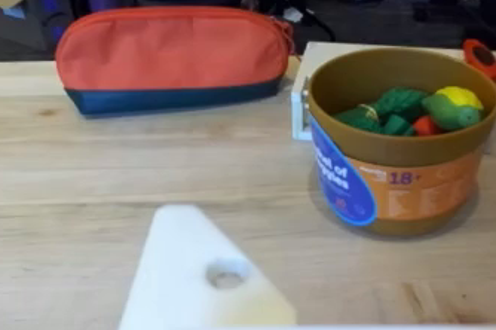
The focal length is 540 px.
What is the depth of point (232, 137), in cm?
52.5
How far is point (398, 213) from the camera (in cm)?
38.8
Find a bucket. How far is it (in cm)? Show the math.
Pixel: (397, 180)
Edges: (314, 141), (484, 141)
Size in pixels = 484 - 314 = 170 px
Actual size ≈ 11.8 cm
Depth = focal length * actual size / size in pixels = 540 * 11.8 / 170 = 37.5 cm
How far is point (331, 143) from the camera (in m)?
0.377
